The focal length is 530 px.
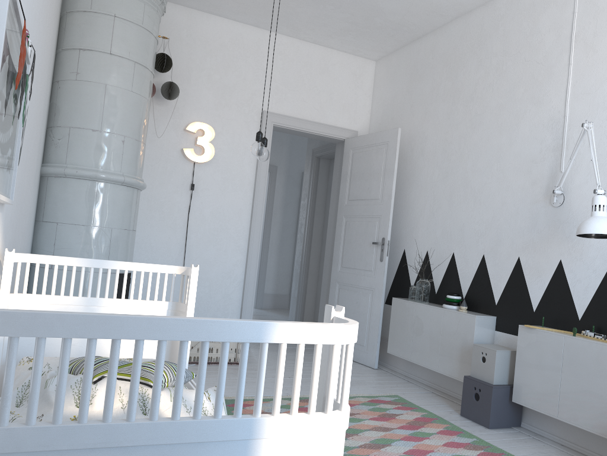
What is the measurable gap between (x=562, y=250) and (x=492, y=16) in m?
1.87

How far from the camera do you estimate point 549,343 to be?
2922mm

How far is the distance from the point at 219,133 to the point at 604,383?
3471 mm

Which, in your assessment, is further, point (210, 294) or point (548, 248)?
point (210, 294)

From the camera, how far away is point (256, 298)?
310 inches

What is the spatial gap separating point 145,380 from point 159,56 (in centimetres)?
337

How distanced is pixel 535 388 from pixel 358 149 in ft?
8.90

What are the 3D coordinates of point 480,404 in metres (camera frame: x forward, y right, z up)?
(3.18, 1.07, -1.04)

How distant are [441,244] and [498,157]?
32.0 inches

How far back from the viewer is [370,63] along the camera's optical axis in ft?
17.5

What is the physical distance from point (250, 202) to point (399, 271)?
1.48 meters

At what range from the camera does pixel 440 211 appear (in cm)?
417

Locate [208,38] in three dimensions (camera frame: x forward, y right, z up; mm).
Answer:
(4649, -836, 1708)

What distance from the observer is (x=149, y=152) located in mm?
4449

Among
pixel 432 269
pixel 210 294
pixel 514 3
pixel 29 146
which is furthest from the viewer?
pixel 210 294

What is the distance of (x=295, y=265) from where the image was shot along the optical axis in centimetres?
663

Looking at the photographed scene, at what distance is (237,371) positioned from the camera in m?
3.86

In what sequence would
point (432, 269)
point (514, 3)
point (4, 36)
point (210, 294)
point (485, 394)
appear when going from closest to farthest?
1. point (4, 36)
2. point (485, 394)
3. point (514, 3)
4. point (432, 269)
5. point (210, 294)

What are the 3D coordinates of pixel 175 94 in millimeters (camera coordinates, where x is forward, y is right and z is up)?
(4255, -1039, 1117)

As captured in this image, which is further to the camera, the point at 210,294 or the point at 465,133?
the point at 210,294

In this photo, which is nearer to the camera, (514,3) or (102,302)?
(102,302)

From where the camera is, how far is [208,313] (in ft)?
15.3

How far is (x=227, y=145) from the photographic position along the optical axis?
4.73 meters
